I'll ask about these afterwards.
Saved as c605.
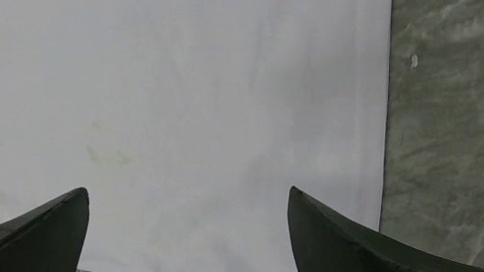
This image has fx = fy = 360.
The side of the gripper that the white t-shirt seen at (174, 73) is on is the left.
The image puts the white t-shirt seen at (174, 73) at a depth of 28.4 cm.
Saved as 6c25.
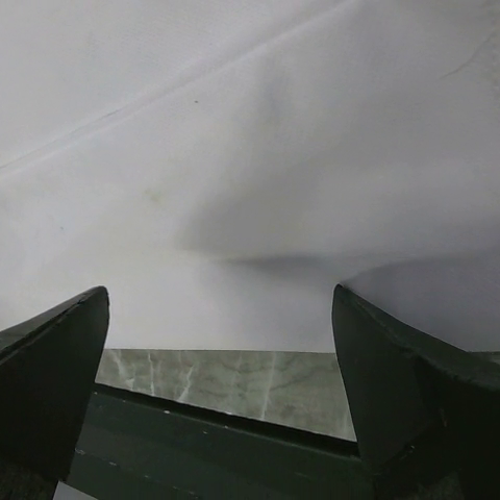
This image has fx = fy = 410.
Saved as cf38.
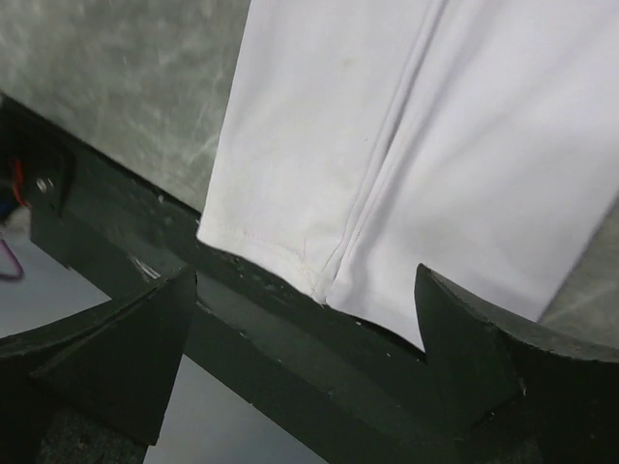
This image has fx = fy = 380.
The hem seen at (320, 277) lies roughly 10.7 cm from the fingertips.
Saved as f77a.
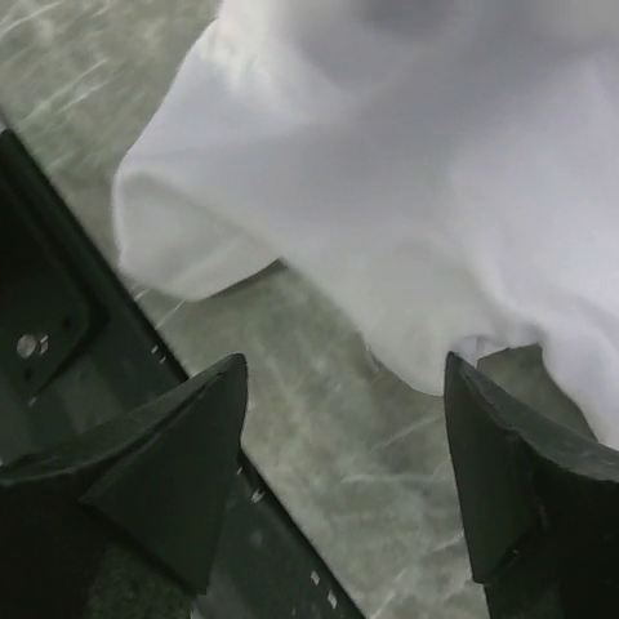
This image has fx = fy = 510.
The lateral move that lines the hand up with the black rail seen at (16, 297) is 16.9 cm left.
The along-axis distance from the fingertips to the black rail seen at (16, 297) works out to 8.3 cm.
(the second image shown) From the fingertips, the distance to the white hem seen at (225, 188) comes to 4.3 cm.
